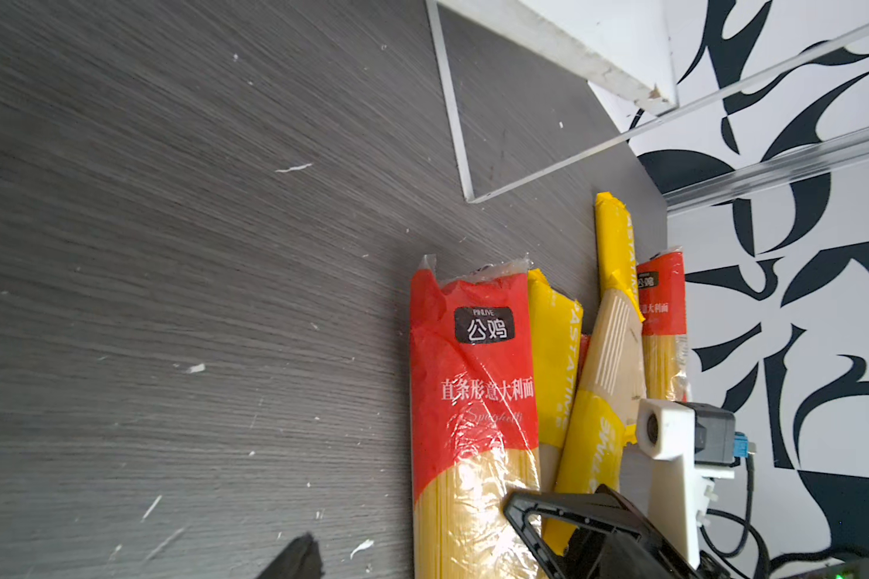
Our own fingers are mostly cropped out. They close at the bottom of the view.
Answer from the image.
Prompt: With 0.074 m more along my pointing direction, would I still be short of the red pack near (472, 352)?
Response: Yes.

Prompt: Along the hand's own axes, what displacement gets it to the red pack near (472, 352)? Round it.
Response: Right: 1 cm, down: 3 cm, forward: 15 cm.

